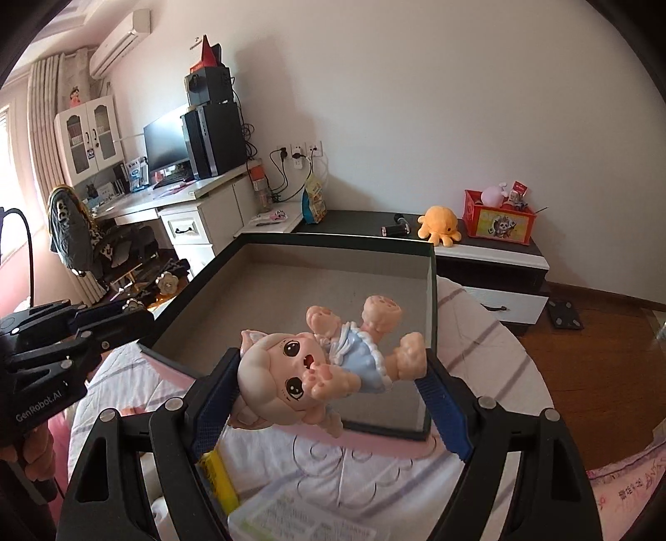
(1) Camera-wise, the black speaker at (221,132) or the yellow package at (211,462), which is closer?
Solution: yellow package
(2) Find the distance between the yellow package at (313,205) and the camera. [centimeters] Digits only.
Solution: 121.7
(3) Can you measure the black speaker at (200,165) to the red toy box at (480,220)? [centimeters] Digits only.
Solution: 132.5
